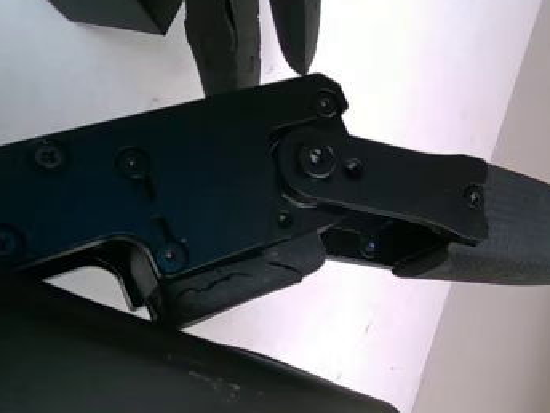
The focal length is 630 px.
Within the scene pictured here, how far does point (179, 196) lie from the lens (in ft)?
0.274

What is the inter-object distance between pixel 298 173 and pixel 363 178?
0.010 metres

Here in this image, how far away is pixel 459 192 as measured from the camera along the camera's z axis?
0.096 m

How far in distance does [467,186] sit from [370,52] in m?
0.305

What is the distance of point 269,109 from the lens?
0.297 feet

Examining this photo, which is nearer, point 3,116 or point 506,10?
point 3,116

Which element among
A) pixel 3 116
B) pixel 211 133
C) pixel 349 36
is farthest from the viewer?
pixel 349 36

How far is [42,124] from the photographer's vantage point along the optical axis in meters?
0.215

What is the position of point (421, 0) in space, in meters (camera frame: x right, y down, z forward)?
(0.101, -0.142, 0.434)

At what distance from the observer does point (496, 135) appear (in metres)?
0.647

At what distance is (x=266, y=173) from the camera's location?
88 mm

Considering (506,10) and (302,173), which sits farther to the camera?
(506,10)

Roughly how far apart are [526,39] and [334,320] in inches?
17.07

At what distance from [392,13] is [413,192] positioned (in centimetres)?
33.7

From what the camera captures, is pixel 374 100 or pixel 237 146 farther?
pixel 374 100

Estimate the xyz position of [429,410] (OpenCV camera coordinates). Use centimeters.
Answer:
(14.4, 19.0, 56.4)

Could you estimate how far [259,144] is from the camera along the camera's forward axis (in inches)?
3.50

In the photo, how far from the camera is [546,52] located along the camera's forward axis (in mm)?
661

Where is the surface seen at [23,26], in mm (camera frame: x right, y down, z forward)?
(-75, -54, 203)

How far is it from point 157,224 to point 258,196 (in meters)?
0.014

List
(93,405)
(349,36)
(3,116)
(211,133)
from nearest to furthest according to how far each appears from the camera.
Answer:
(93,405)
(211,133)
(3,116)
(349,36)

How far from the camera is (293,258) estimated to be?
0.295 feet
